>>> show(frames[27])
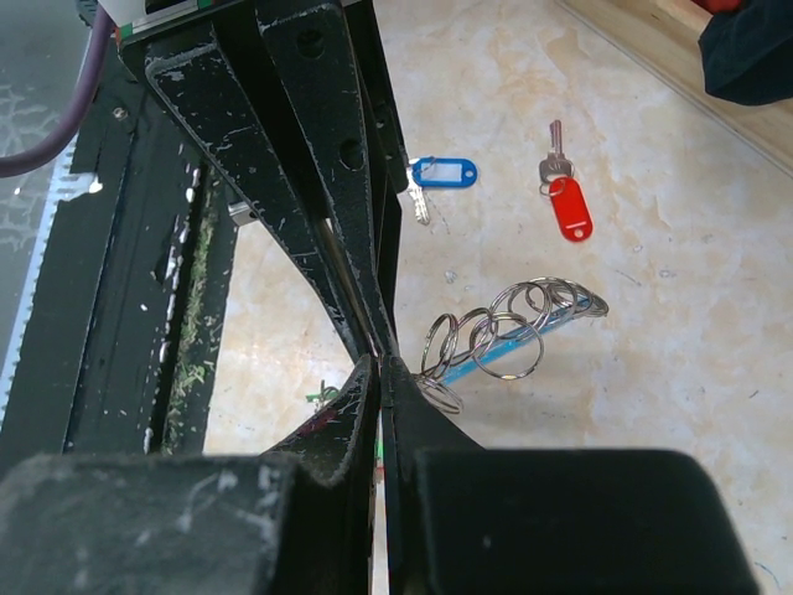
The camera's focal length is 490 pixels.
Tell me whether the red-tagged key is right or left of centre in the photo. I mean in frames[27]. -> right
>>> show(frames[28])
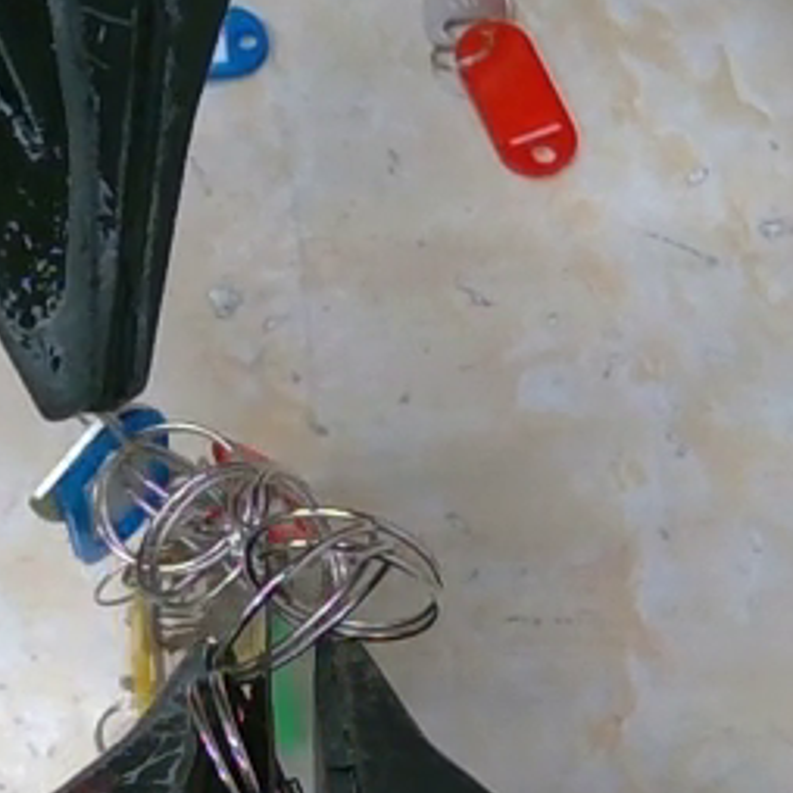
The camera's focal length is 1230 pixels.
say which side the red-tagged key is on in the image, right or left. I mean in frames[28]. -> right
